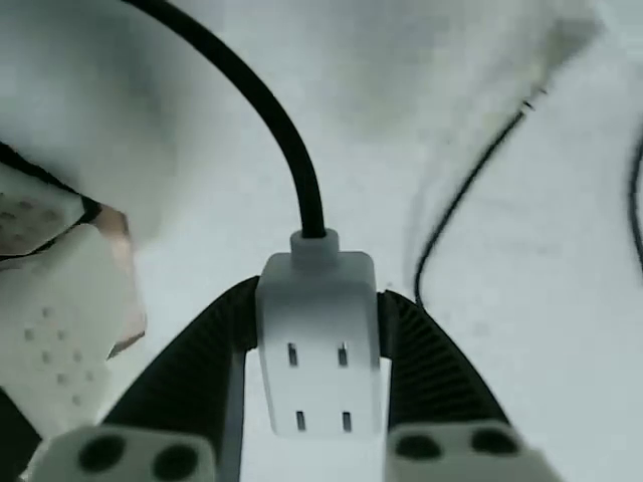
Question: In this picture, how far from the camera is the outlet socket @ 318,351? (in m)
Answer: Looks like 0.120 meters.

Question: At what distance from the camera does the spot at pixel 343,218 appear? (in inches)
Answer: Looks like 8.5 inches.

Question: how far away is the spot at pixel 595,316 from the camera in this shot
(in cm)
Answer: 25.6 centimeters, roughly.

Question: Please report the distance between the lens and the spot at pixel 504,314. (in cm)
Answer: The camera is 24.9 centimeters from the spot at pixel 504,314.

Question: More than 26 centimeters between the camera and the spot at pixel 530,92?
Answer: No.

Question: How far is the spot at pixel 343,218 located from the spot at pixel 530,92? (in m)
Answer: About 0.100 meters apart.

